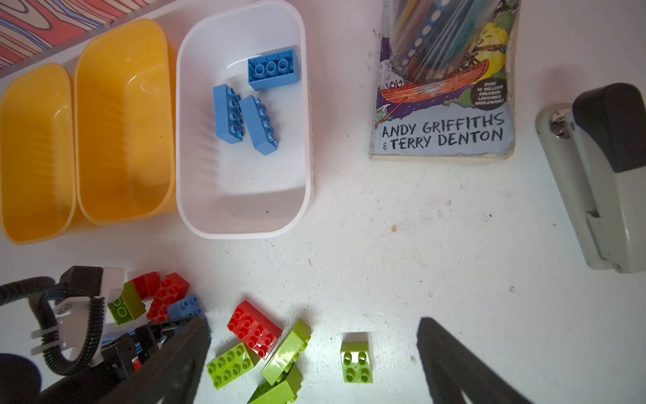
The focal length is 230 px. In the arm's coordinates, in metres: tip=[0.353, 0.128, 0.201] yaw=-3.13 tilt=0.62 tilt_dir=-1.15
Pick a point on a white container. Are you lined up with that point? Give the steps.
White container: pixel (245, 181)
Going straight down, the gripper lands at: (350, 260)
Gap right in the image ≈ -0.141 m
Gap up in the image ≈ 0.097 m
Image right, in the arm's axes = (cos(yaw), sin(yaw)) = (cos(-3.13), sin(-3.13)) = (-1.000, -0.012)
Image up, in the arm's axes = (-sin(yaw), cos(yaw)) = (0.012, -1.000)
Move = gap right * image right + gap up * image up = -0.141 * (-1.000, -0.012) + 0.097 * (0.012, -1.000) = (0.142, -0.095) m
Goal = tip + move = (0.353, 0.128) + (0.142, -0.095) = (0.495, 0.033) m
Length of the move = sqrt(0.142^2 + (-0.095)^2) = 0.171 m
Lined up (within 0.02 m)? 0.171 >= 0.02, so no
